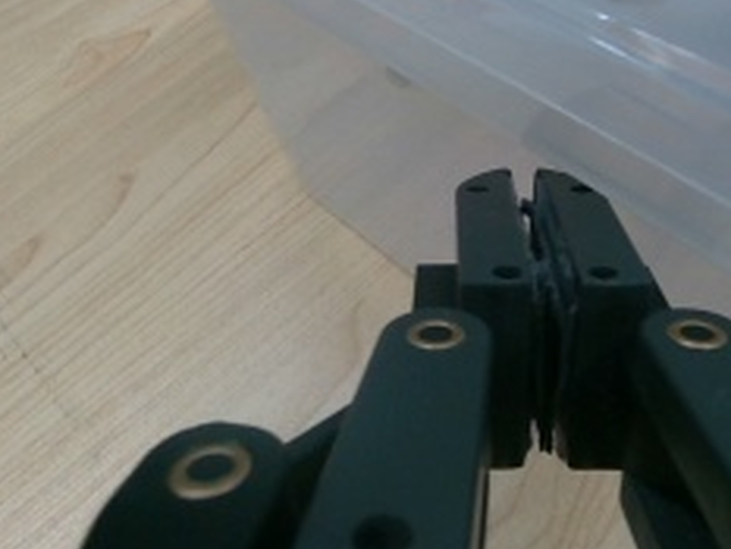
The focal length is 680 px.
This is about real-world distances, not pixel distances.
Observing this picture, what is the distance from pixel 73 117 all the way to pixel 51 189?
34mm

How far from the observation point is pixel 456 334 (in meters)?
0.076

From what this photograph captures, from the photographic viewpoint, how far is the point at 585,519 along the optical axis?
0.147 m

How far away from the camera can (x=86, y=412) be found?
19.0 centimetres

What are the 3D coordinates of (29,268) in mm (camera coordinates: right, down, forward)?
(-99, -2, 222)

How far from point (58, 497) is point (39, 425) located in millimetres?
21

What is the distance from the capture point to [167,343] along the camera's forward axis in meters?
0.196

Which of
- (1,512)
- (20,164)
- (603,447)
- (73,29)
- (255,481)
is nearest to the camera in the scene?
(255,481)

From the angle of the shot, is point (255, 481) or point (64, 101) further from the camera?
point (64, 101)

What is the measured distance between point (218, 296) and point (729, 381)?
0.158 m

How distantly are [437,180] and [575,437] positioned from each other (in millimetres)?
85

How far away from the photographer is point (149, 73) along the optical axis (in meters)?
0.262

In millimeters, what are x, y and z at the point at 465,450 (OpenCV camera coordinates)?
(9, 15, 59)

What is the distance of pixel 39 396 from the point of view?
0.643 feet

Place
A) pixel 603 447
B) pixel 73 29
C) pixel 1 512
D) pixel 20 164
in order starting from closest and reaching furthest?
pixel 603 447
pixel 1 512
pixel 20 164
pixel 73 29

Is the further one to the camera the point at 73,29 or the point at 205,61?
the point at 73,29

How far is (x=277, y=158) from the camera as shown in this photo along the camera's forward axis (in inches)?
8.87

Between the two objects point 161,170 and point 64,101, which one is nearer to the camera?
point 161,170

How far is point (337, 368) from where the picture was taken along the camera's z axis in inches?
7.10

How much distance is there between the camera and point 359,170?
0.180m

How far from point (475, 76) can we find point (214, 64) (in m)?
0.177

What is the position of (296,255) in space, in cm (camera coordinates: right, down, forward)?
(-1.9, -0.6, 20.3)

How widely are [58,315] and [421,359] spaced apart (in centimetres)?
16.6
